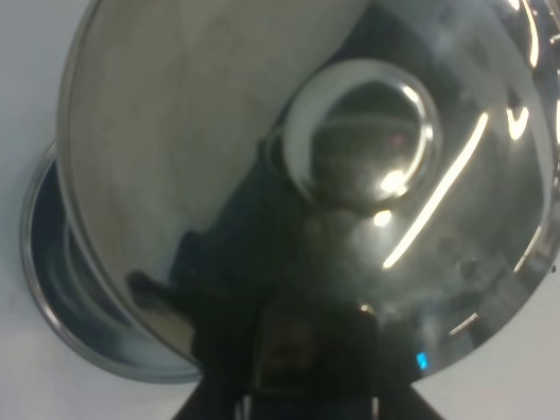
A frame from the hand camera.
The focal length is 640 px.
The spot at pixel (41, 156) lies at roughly 8.9 inches from the camera.
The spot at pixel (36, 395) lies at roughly 8.9 inches from the camera.
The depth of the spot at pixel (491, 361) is 9.4 inches.
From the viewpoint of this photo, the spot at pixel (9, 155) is 8.9 inches away.
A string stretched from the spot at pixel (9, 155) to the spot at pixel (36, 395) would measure 3.3 inches.
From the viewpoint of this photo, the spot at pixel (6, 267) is 8.9 inches away.
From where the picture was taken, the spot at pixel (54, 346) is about 8.9 inches away.
